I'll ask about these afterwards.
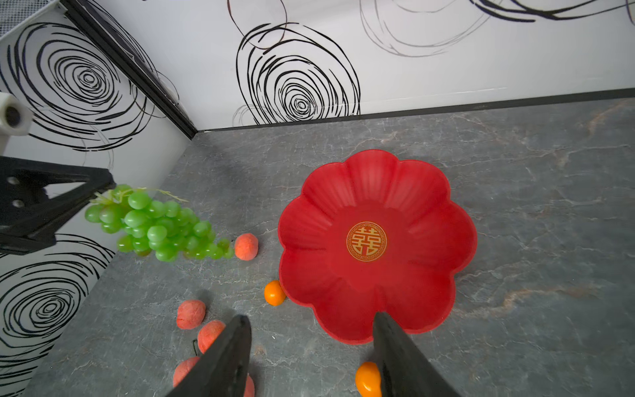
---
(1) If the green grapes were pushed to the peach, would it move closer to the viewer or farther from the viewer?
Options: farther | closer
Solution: farther
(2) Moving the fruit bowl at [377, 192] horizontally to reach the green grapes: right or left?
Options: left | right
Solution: left
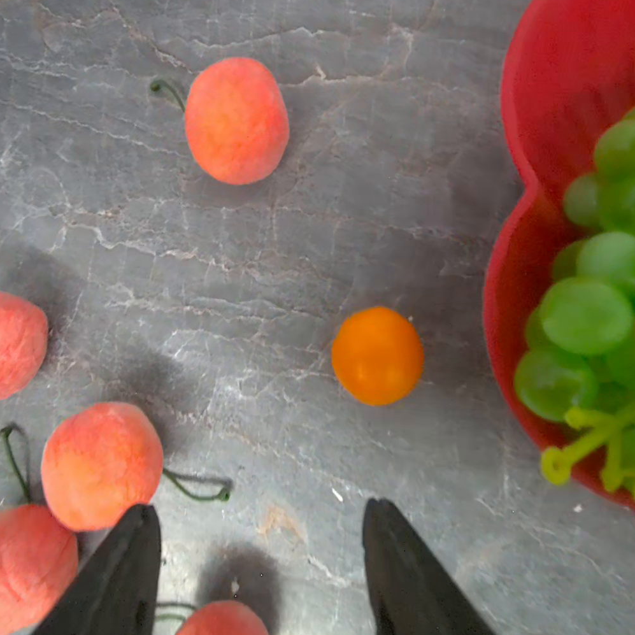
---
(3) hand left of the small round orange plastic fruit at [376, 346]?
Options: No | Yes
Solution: Yes
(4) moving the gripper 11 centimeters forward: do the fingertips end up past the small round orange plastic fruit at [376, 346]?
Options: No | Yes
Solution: Yes
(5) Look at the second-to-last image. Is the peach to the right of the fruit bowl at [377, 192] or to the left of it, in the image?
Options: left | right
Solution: left
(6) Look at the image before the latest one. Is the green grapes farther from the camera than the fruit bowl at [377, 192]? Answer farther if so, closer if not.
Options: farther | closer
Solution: closer
